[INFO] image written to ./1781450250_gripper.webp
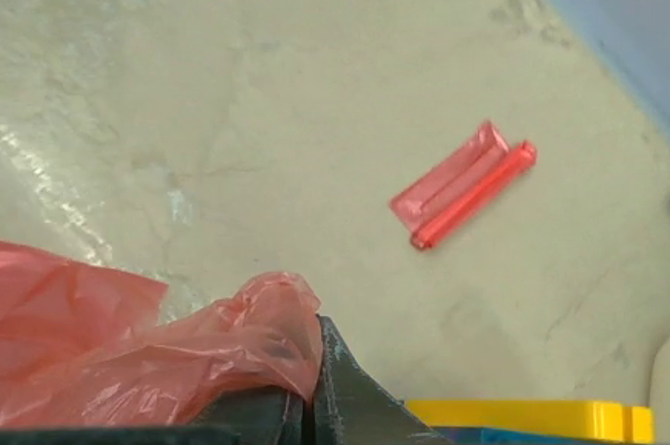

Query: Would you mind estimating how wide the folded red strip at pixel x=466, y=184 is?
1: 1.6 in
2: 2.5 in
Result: 1
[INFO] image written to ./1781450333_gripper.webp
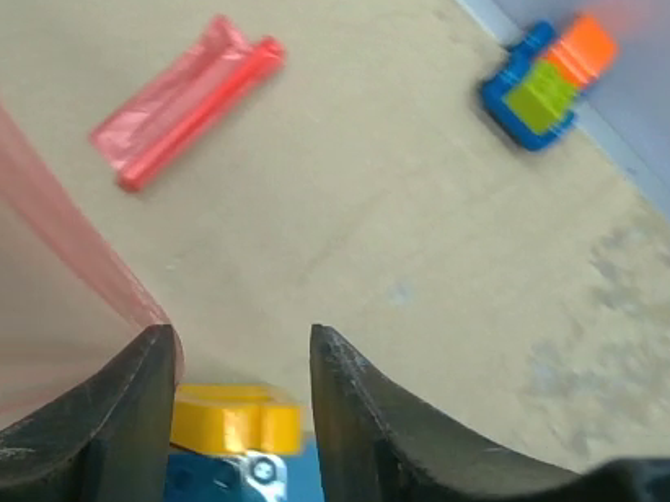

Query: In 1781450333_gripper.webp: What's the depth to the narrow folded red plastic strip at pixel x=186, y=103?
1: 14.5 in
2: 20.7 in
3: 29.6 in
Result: 1
